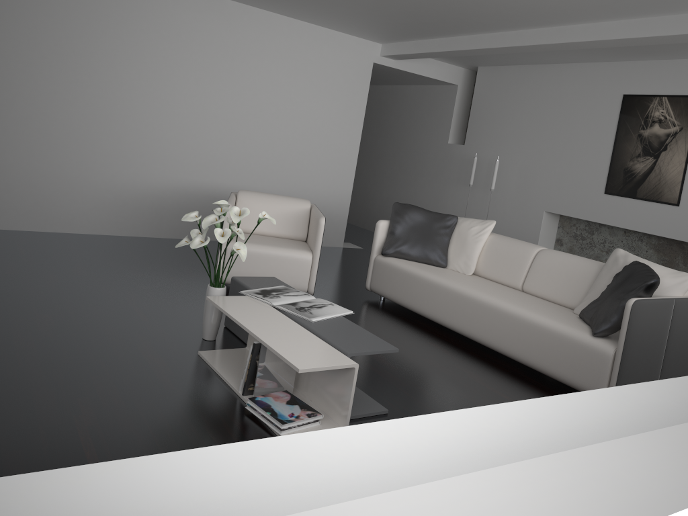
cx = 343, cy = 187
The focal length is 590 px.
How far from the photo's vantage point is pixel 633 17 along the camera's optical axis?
4.39 meters

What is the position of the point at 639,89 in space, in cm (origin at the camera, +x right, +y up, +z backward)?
(286, 94, -573)

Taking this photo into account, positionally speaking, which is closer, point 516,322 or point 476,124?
point 516,322

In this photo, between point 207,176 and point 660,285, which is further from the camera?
point 207,176

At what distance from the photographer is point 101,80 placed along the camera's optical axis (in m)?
5.50

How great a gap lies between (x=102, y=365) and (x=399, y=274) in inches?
95.2

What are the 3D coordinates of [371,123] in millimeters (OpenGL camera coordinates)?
(434, 1015, -9428)

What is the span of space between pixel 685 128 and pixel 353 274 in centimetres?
331

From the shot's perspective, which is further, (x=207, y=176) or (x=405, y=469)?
(x=207, y=176)

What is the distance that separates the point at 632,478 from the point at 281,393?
230cm

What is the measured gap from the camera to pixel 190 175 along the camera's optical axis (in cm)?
607

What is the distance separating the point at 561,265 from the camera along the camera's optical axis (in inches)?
165

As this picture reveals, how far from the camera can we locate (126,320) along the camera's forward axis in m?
3.47

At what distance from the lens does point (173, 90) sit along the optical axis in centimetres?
586

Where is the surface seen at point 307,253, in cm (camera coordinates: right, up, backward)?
(-28, -50, -448)

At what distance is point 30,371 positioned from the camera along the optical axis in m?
2.63

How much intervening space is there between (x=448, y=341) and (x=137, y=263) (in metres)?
2.55

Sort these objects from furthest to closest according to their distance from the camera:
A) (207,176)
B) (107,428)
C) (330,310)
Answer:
(207,176) → (330,310) → (107,428)

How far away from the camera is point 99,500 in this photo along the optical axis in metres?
0.51

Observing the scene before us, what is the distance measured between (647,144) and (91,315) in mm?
4988

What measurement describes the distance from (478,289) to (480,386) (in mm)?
877

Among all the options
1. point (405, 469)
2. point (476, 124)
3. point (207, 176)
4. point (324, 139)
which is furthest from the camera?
point (476, 124)

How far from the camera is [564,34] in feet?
16.2
